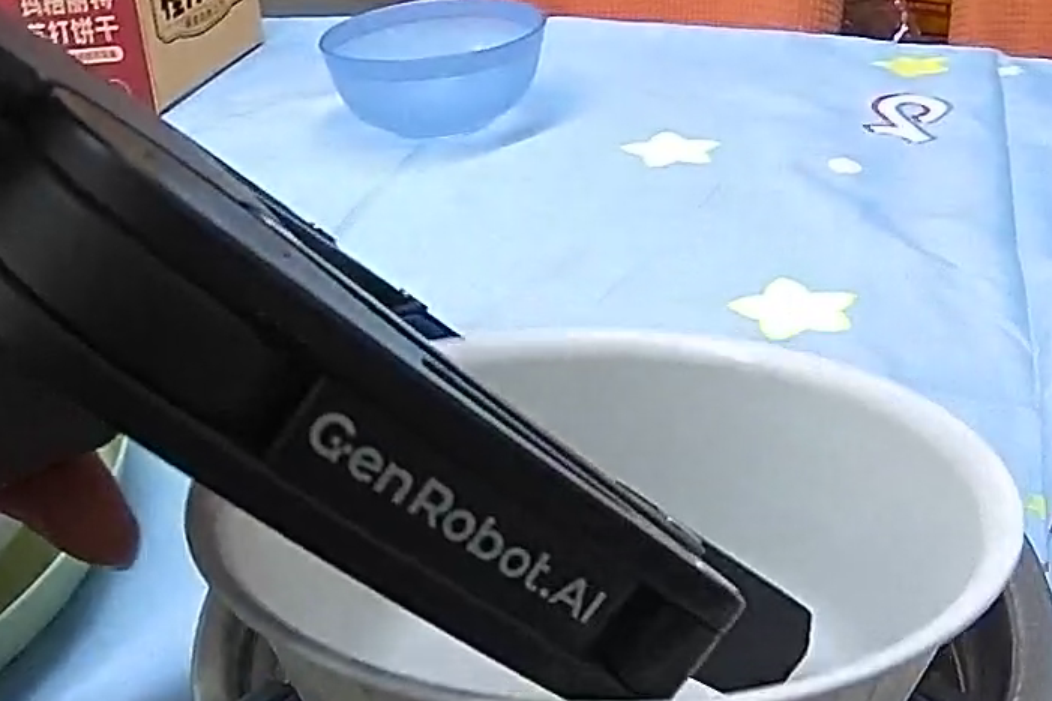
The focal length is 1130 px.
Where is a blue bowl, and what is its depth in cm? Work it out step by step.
Location: (428, 69)
Edges: (334, 82), (539, 53)
Size in the image = sqrt((539 - 334)^2 + (82 - 53)^2) = 207 px
Real size ≈ 8.8 cm
Distance from the camera = focal length * real size / size in the image = 1130 * 8.8 / 207 = 48.0 cm
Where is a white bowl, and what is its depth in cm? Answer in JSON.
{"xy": [827, 476], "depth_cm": 16.3}
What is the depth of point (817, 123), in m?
0.476
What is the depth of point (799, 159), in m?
0.445
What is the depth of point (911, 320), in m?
0.341
